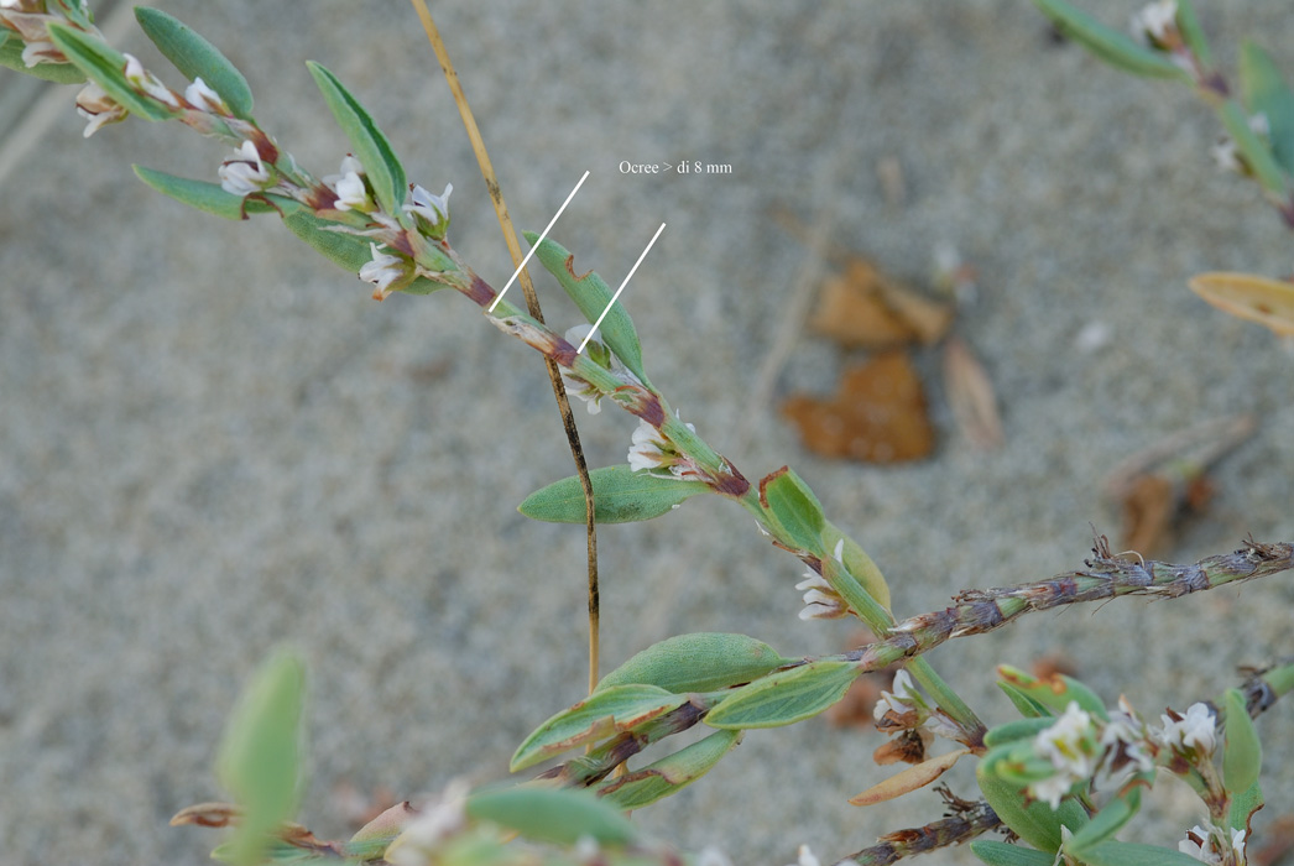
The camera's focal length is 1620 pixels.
What's the real length of the green leaf at column 610, row 497, longest dimension (centimetres)?

1.9 centimeters

How wide is the green leaf at column 610, row 497, for grasping purposes (centimetres)?

0.5 centimeters

Depth to the green leaf at column 610, row 497, please. (in centimetres)

16.0 centimeters

What's the camera depth reading for the small white flower at column 1065, row 754 (centimetres)?

13.1 centimeters

